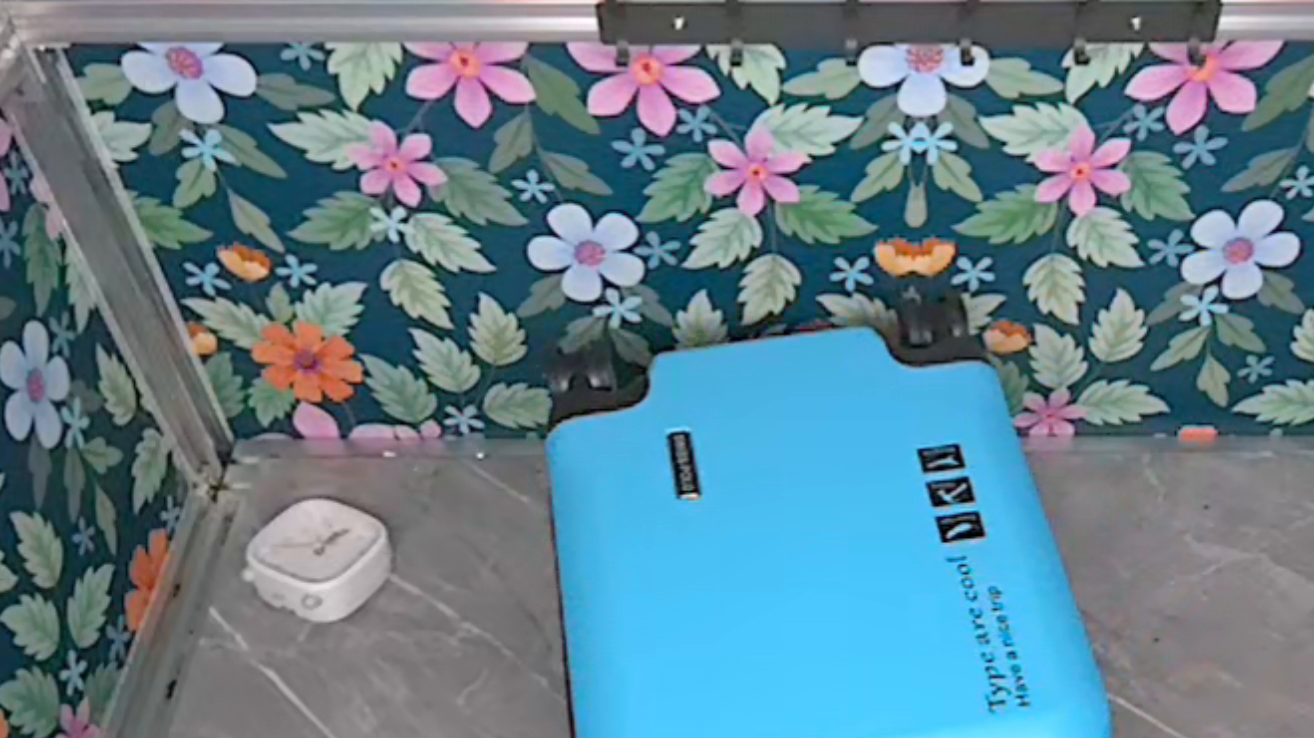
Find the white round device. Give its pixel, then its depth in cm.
(314, 559), 110.1 cm
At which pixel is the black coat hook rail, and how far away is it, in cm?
(854, 22), 93.2 cm
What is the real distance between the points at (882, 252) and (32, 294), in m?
0.608
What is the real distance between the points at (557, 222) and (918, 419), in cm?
34.4
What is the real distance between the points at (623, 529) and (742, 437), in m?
0.098
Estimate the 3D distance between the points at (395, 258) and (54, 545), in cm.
32.2
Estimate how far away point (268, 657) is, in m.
1.093
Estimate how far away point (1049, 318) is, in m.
1.172
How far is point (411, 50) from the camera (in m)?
0.983
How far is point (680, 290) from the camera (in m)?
1.145
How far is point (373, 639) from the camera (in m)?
1.101
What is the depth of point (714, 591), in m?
0.863
